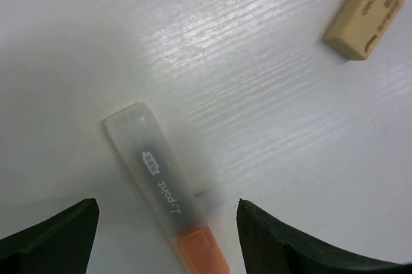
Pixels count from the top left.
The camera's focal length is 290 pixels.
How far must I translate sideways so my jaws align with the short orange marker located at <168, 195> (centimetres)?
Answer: right by 0.2
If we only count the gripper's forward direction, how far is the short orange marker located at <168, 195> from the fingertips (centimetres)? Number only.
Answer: 0.9
